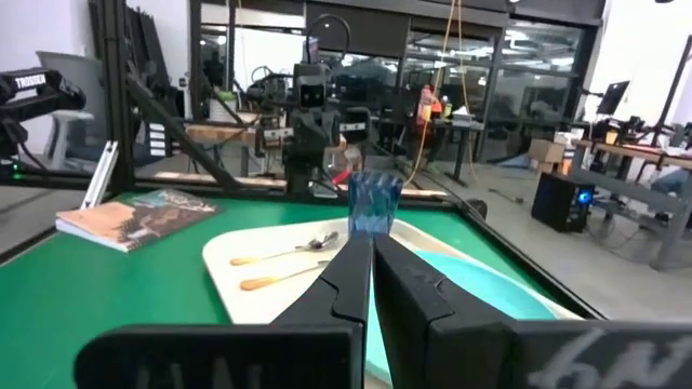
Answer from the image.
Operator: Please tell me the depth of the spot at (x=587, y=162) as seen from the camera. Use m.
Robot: 3.56 m
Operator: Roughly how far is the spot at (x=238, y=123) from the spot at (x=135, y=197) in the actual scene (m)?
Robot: 1.28 m
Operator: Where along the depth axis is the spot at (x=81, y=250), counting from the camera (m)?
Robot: 0.49 m
